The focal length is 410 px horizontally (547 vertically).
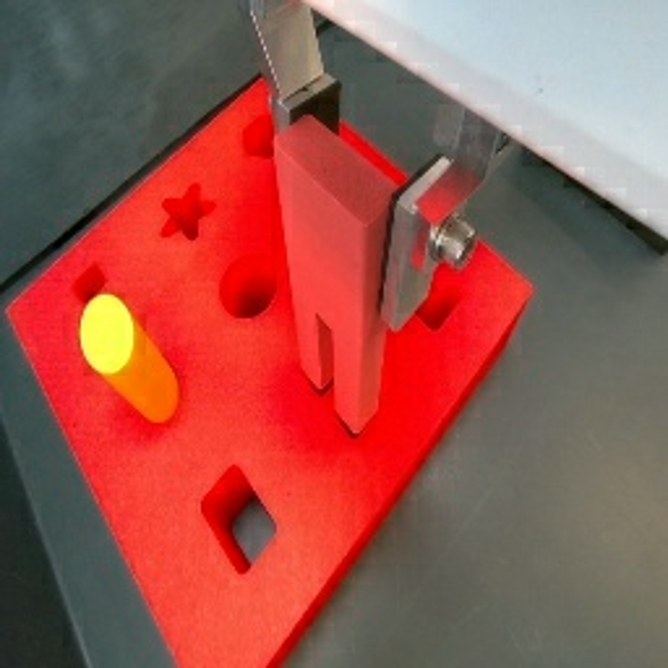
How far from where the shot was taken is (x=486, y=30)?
0.07 m

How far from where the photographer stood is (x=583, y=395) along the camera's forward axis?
0.26 metres

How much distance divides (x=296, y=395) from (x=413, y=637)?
11.6 centimetres

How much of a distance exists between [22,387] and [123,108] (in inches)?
7.30

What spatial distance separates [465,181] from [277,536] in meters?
0.15

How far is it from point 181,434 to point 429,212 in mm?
166

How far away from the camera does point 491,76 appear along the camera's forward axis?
0.07 meters

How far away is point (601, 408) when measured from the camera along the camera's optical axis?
252 millimetres

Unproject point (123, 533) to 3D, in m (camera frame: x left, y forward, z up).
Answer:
(0.100, 0.201, -0.073)

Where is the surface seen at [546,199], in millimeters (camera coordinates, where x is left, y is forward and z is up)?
(-170, 313, 79)

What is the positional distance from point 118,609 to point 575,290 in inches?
12.97

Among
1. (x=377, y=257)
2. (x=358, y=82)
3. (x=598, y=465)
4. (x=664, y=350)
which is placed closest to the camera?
(x=377, y=257)

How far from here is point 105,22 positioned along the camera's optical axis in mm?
327

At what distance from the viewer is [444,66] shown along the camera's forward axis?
7.4 centimetres

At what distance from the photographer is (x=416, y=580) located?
22.7cm

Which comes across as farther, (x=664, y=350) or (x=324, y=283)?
(x=664, y=350)

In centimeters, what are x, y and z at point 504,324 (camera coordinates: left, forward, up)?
(-9.8, 22.3, 0.5)

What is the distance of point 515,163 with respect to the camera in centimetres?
32.8

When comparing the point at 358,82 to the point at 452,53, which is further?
the point at 358,82

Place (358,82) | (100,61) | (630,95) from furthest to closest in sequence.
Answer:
(358,82) → (100,61) → (630,95)

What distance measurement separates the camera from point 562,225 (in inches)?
11.93

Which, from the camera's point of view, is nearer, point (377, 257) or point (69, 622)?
point (377, 257)

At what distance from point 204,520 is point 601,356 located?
0.834ft
